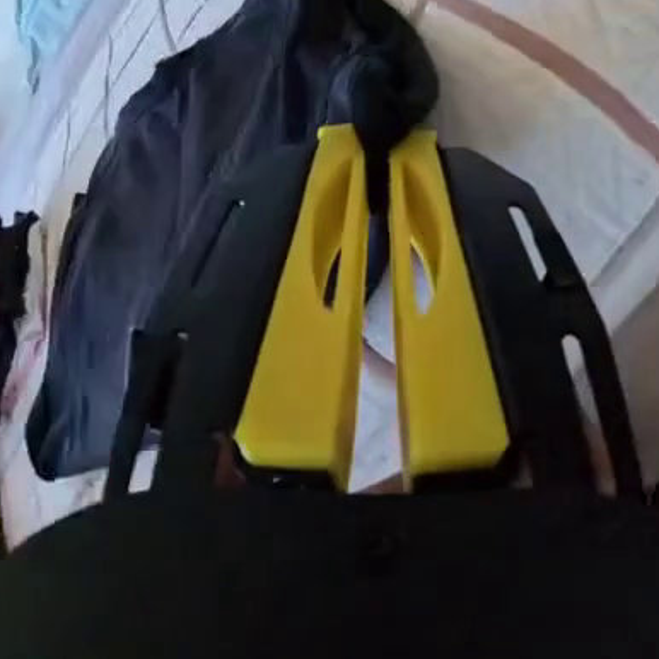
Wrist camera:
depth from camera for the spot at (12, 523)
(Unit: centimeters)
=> Roughly 71.6 centimeters from the viewpoint.
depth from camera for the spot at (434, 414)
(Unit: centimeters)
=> Roughly 6.9 centimeters from the viewpoint.
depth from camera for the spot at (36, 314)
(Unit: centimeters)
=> Roughly 69.3 centimeters from the viewpoint.
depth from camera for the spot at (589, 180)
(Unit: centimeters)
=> Roughly 21.3 centimeters from the viewpoint.
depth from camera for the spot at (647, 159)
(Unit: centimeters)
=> Roughly 20.1 centimeters from the viewpoint.
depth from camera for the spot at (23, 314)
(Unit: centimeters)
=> Roughly 69.4 centimeters from the viewpoint.
